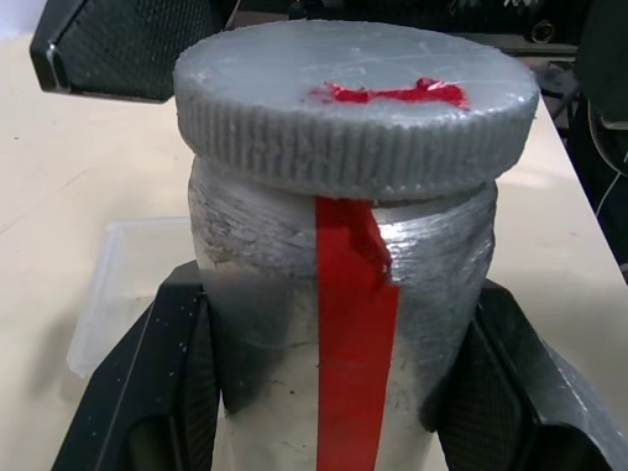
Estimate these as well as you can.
(1) Where along the depth axis is the small silvery jar at (324,314), counting from the camera? I need it in centimeters. Reply in plain English.
Solution: I'd estimate 6.0 cm.
(2) 30 cm — is the point at (25,437) closer than that to the camera?
Solution: yes
(3) Quick one: depth of the point at (216,20)? I need it in centimeters. Reply in plain English.
Solution: Close to 9.3 cm.
(4) depth from camera for the point at (182,349)
I need it in centimeters. Reply in plain English.
Solution: The depth is 6.5 cm.
